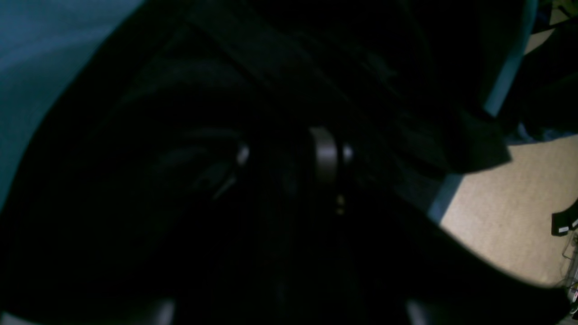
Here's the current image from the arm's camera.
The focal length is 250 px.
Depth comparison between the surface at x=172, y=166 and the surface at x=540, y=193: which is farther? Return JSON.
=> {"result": "surface at x=540, y=193"}
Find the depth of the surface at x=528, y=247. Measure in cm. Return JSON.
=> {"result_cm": 110.6}
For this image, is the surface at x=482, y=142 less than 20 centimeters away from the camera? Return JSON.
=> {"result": true}
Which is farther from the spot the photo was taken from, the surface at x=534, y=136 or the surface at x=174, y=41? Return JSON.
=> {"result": "surface at x=534, y=136"}
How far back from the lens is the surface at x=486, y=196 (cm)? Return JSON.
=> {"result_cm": 105.2}
